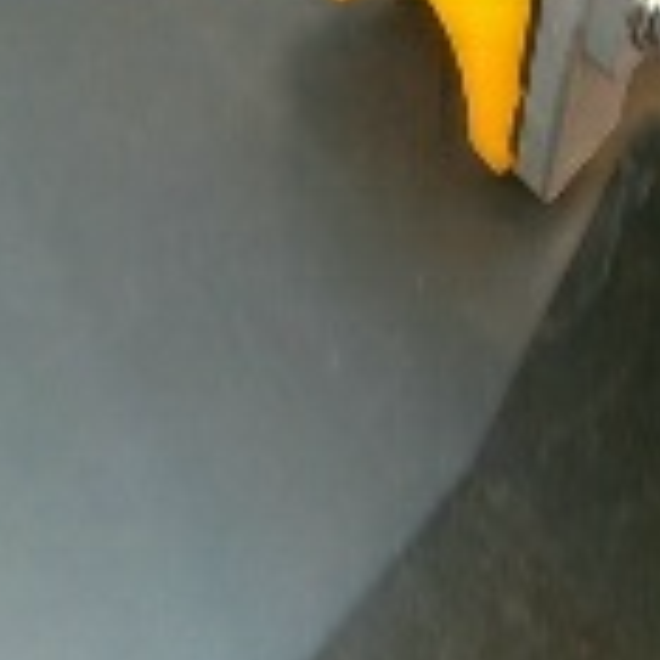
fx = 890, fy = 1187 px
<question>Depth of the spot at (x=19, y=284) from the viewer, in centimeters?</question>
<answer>14 cm</answer>
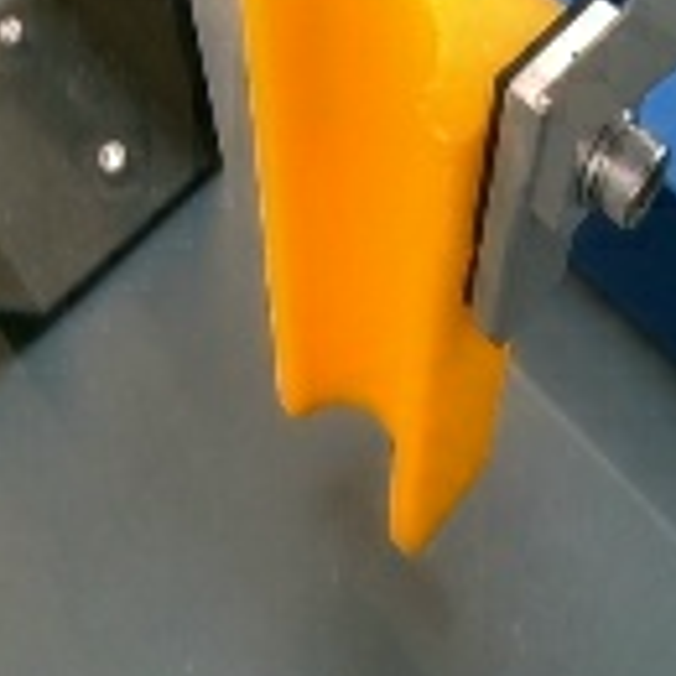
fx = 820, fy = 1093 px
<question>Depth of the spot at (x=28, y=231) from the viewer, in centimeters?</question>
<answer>29 cm</answer>
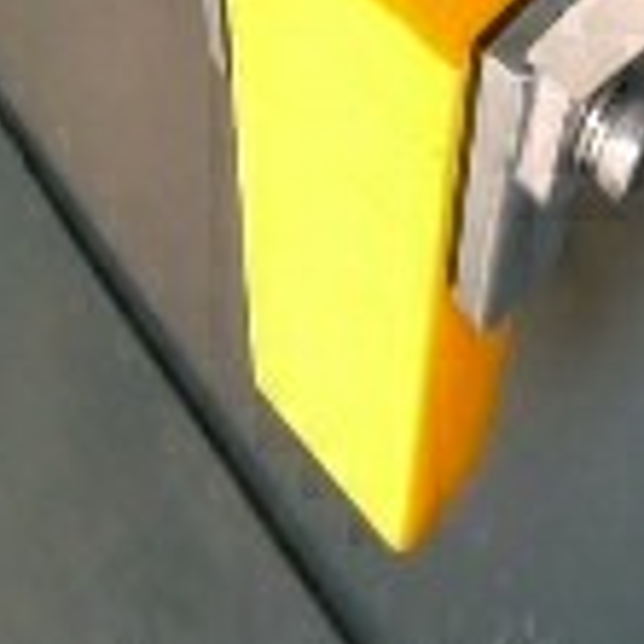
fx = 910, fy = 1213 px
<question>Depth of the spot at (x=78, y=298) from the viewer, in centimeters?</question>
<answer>40 cm</answer>
